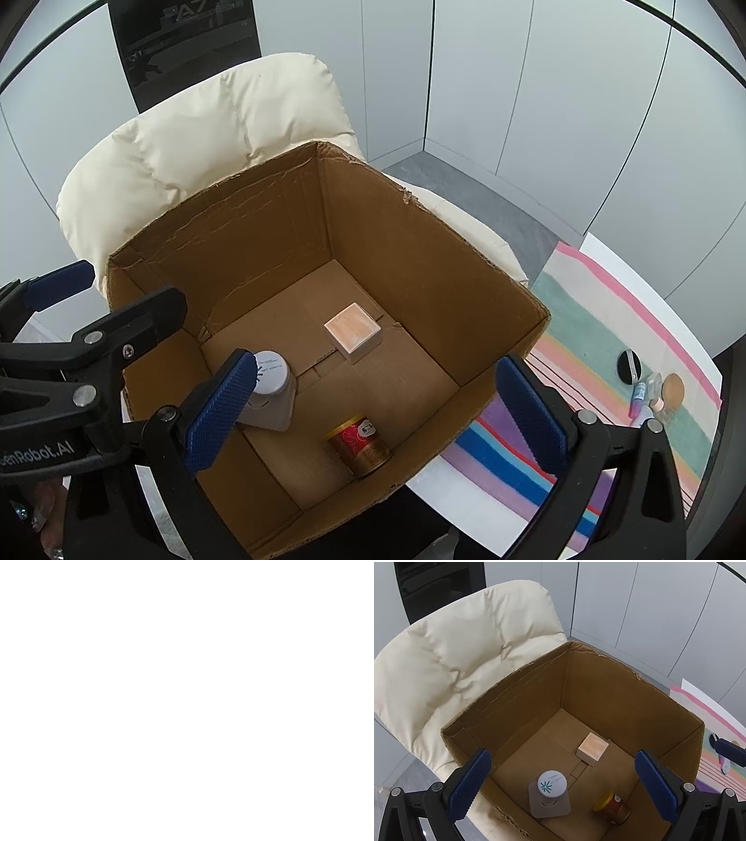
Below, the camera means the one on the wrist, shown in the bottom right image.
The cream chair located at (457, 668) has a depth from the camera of 31.7 cm.
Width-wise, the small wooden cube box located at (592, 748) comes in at 5.2 cm.
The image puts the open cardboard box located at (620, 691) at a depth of 31.0 cm.
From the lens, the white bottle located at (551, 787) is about 29.9 cm away.
